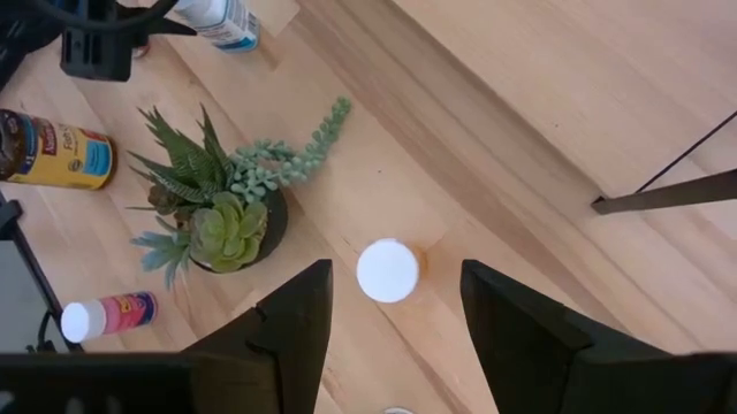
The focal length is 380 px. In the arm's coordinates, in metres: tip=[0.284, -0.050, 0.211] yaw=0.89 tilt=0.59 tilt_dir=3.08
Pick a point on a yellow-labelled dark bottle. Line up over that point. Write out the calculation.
Yellow-labelled dark bottle: pixel (54, 154)
Spot straight below the gripper: (474, 258)
Offset right in the image ≈ -0.412 m
Offset up in the image ≈ 0.105 m
Image right, in the arm's axes = (cos(yaw), sin(yaw)) = (cos(0.89), sin(0.89)) = (0.629, 0.777)
Image up, in the arm's axes = (-sin(yaw), cos(yaw)) = (-0.777, 0.629)
Move = offset right * image right + offset up * image up = -0.412 * (0.629, 0.777) + 0.105 * (-0.777, 0.629) = (-0.341, -0.254) m
Goal = tip + move = (0.284, -0.050) + (-0.341, -0.254) = (-0.057, -0.304) m
Length of the move = sqrt((-0.341)^2 + (-0.254)^2) = 0.425 m
Already lined up (within 0.02 m)? 0.425 >= 0.02, so no
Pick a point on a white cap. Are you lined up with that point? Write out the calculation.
White cap: pixel (387, 270)
Spot straight below the gripper: (474, 258)
Offset right in the image ≈ -0.054 m
Offset up in the image ≈ -0.008 m
Image right, in the arm's axes = (cos(yaw), sin(yaw)) = (cos(0.89), sin(0.89)) = (0.629, 0.777)
Image up, in the arm's axes = (-sin(yaw), cos(yaw)) = (-0.777, 0.629)
Move = offset right * image right + offset up * image up = -0.054 * (0.629, 0.777) + (-0.008) * (-0.777, 0.629) = (-0.028, -0.047) m
Goal = tip + move = (0.284, -0.050) + (-0.028, -0.047) = (0.256, -0.097) m
Length of the move = sqrt((-0.028)^2 + (-0.047)^2) = 0.055 m
Lined up (within 0.02 m)? 0.055 >= 0.02, so no
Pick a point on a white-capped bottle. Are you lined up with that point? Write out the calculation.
White-capped bottle: pixel (221, 18)
Spot straight below the gripper: (474, 258)
Offset right in the image ≈ -0.217 m
Offset up in the image ≈ 0.223 m
Image right, in the arm's axes = (cos(yaw), sin(yaw)) = (cos(0.89), sin(0.89)) = (0.629, 0.777)
Image up, in the arm's axes = (-sin(yaw), cos(yaw)) = (-0.777, 0.629)
Move = offset right * image right + offset up * image up = -0.217 * (0.629, 0.777) + 0.223 * (-0.777, 0.629) = (-0.310, -0.028) m
Goal = tip + move = (0.284, -0.050) + (-0.310, -0.028) = (-0.026, -0.078) m
Length of the move = sqrt((-0.310)^2 + (-0.028)^2) = 0.311 m
Lined up (within 0.02 m)? 0.311 >= 0.02, so no
